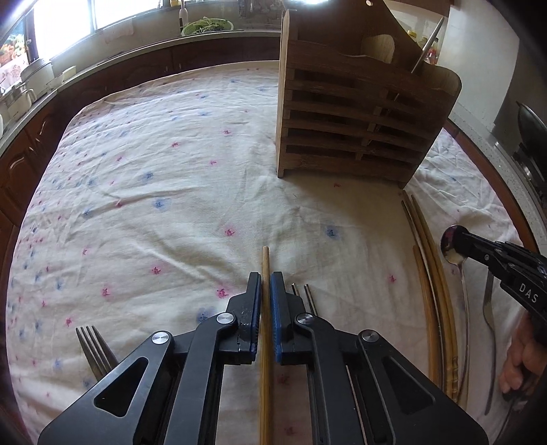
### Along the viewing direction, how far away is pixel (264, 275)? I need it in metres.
0.129 m

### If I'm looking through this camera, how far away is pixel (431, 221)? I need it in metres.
0.166 m

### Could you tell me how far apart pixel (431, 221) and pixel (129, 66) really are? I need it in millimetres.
1256 mm

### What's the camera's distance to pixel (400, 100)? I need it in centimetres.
11.2 cm

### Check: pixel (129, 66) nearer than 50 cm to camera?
no

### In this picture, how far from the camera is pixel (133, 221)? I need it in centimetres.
14.9 cm

